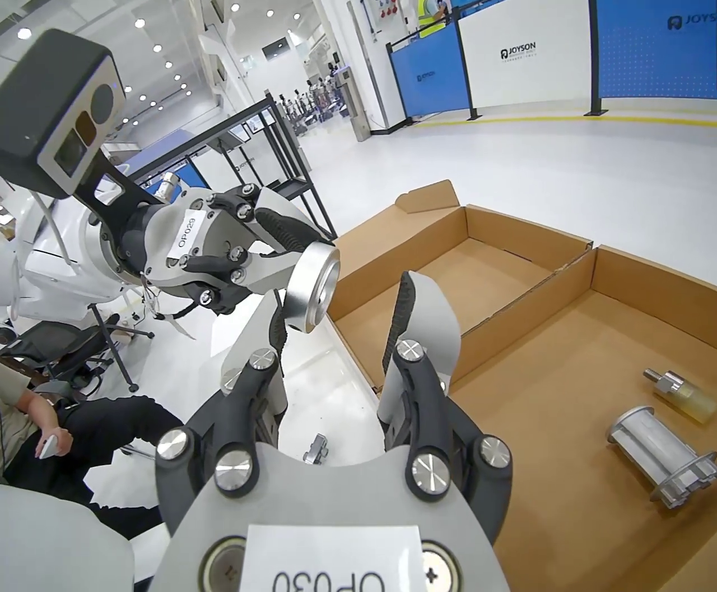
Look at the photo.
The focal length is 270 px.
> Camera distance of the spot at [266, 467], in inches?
2.4 in
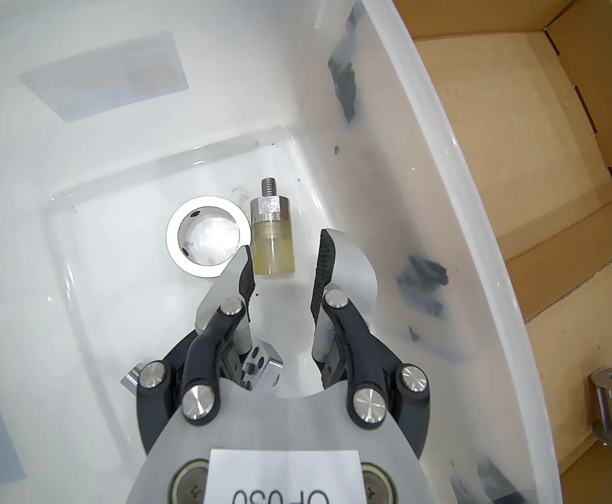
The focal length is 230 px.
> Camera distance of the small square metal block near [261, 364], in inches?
5.1 in
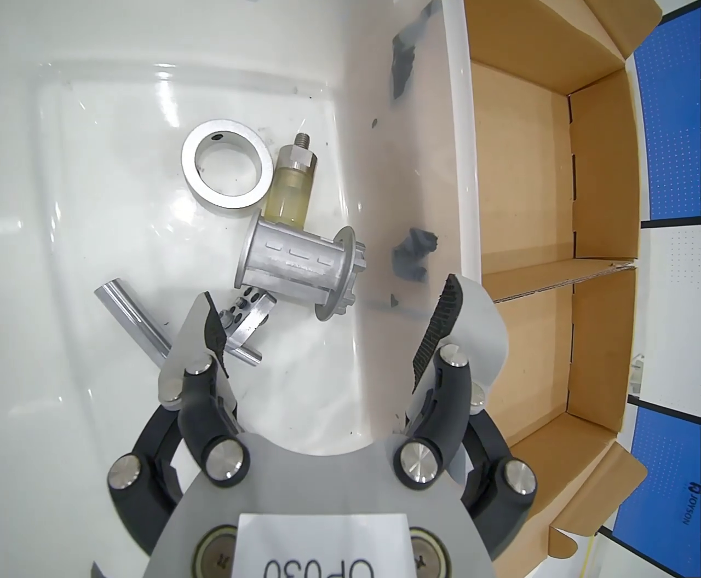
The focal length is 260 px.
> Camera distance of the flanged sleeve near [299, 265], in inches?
5.5 in
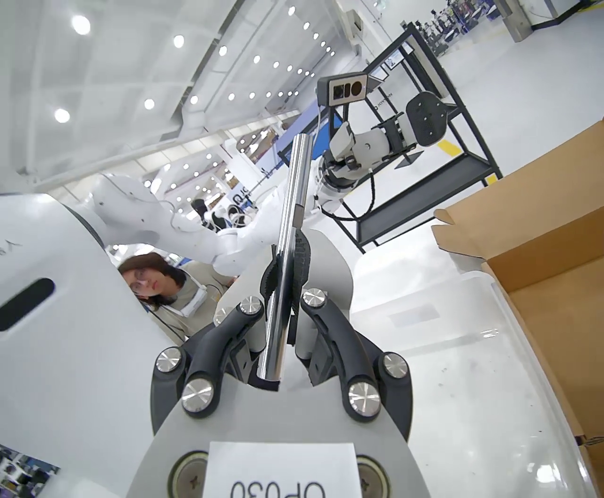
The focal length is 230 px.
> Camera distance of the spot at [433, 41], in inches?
146.6 in
